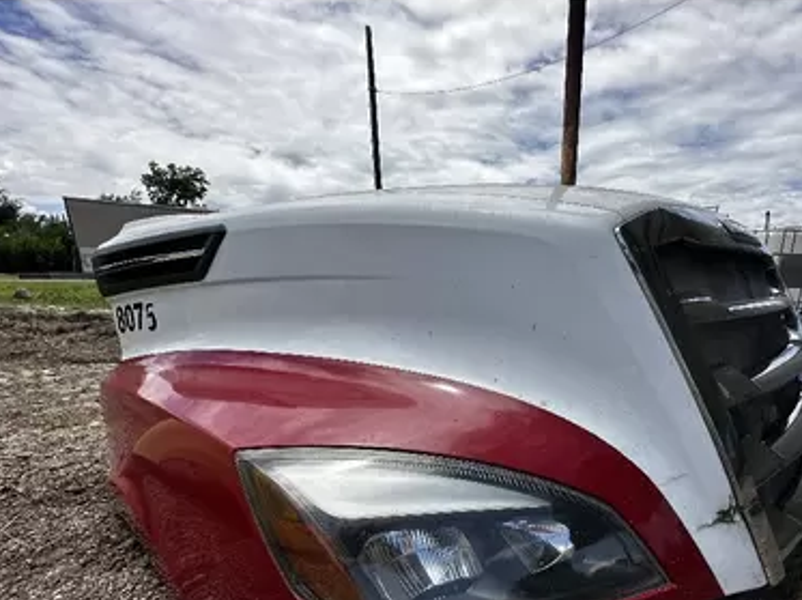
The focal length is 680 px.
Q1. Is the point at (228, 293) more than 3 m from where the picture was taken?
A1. Nope.

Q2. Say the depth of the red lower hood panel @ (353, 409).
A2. 1.27 m.

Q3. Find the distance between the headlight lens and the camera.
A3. 1.13 m.

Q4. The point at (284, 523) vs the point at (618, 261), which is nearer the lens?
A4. The point at (284, 523).

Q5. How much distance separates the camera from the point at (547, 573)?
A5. 1.17 m.

